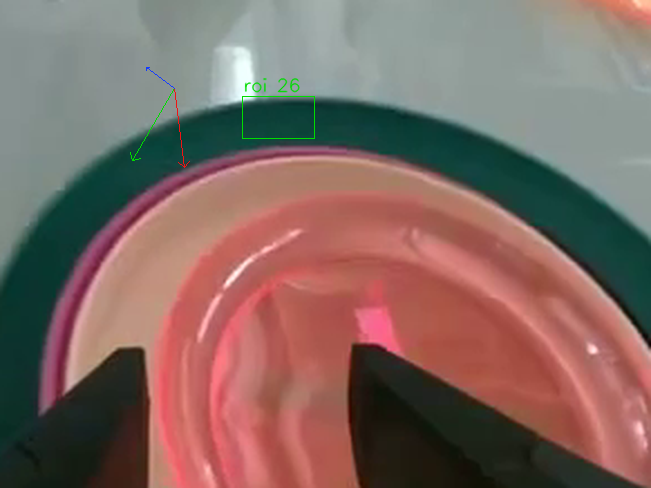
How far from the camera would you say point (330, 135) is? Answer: I'd estimate 29.3 cm.
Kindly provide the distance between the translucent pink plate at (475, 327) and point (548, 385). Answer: Straight line: 2.9 cm.
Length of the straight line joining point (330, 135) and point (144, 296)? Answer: Roughly 10.9 cm in a straight line.
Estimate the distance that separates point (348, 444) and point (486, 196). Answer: I'd say 11.2 cm.
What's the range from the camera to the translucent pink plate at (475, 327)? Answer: Approximately 26.4 cm.
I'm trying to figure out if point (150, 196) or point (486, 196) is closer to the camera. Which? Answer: Point (150, 196) is nearer.
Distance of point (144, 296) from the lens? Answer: It's roughly 22.0 cm from the lens.
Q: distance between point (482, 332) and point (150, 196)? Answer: Just about 12.3 cm.
